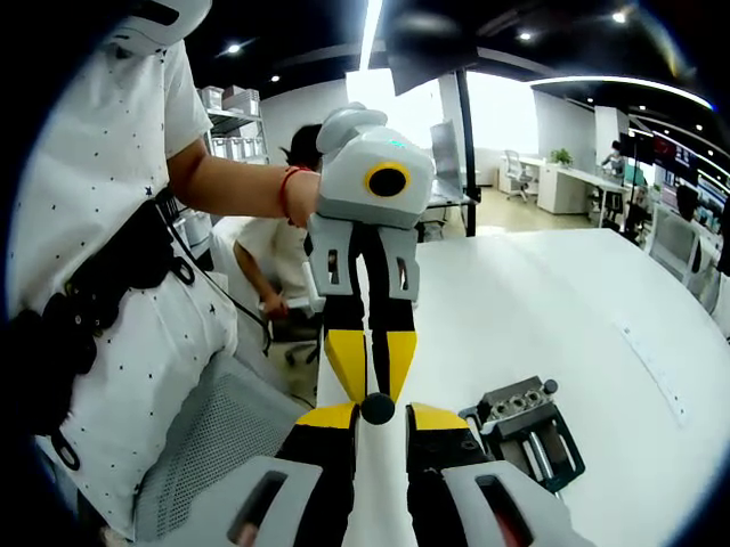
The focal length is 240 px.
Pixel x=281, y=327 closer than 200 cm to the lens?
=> yes
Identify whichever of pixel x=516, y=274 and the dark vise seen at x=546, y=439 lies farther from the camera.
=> pixel x=516, y=274
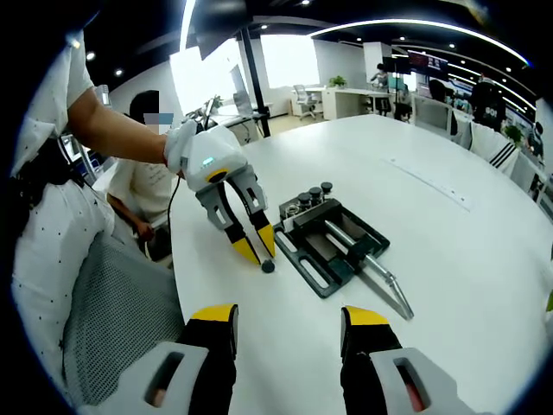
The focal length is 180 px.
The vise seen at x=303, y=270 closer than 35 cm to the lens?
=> yes
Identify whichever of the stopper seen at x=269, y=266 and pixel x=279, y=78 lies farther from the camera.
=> pixel x=279, y=78
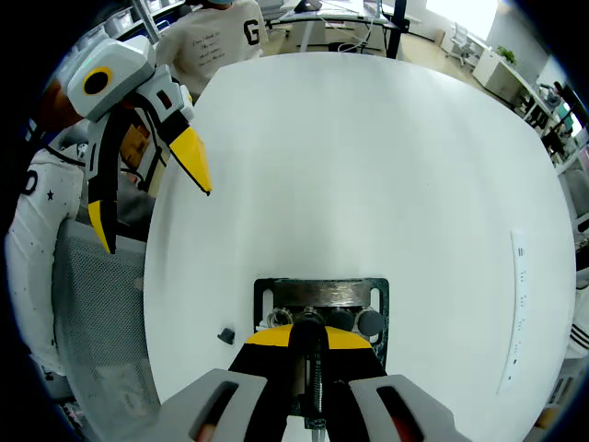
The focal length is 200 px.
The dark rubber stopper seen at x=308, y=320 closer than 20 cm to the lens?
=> yes
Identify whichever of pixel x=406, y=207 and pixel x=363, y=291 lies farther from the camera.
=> pixel x=406, y=207
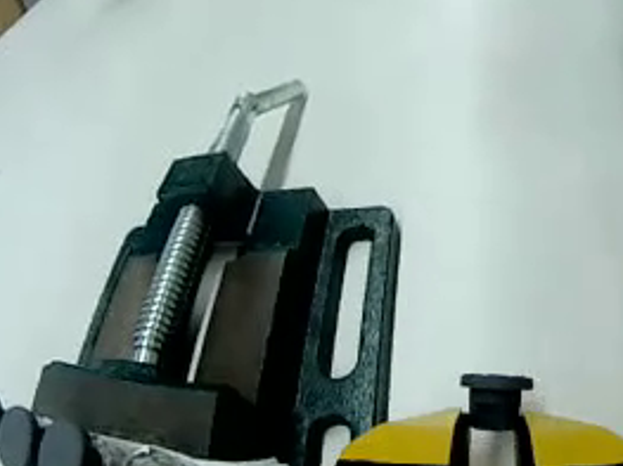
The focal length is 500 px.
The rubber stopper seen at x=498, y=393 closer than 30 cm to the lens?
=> yes
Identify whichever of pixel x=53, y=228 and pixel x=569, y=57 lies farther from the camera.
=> pixel x=53, y=228
